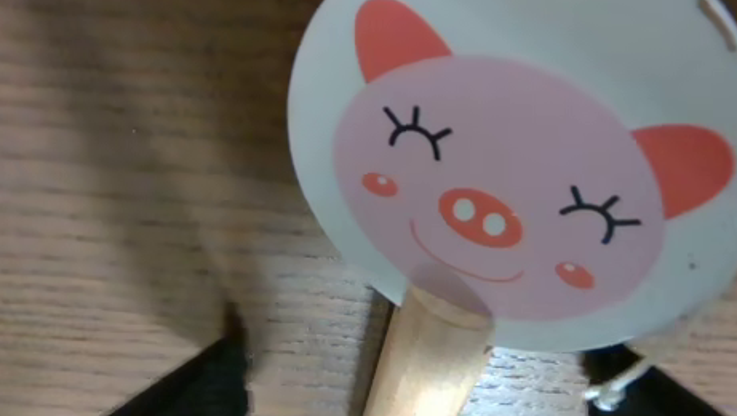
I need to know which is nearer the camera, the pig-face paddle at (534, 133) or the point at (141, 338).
pig-face paddle at (534, 133)

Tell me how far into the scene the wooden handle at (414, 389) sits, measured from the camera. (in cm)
7.2

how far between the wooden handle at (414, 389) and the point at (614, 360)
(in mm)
35

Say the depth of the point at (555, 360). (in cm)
9.5

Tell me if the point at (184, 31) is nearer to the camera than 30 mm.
nope

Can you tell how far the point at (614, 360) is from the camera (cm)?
8.3

